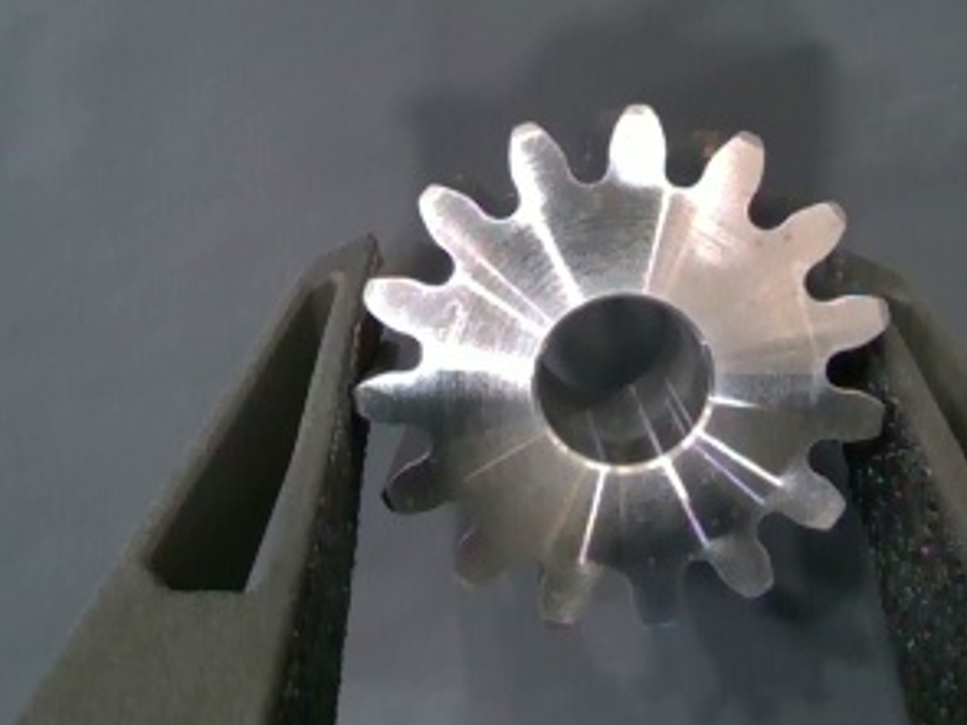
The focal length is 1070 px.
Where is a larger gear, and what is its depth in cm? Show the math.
Pixel: (667, 460)
Edges: (609, 565), (638, 110)
Span in the image = √((638 - 609)² + (565 - 110)²) = 456 px
Real span ≈ 4.2 cm
Distance = focal length · real span / span in the image = 1070 · 4.2 / 456 = 9.9 cm
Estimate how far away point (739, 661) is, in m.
0.176
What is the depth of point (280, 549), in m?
0.077
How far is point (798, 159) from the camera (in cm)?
16.0
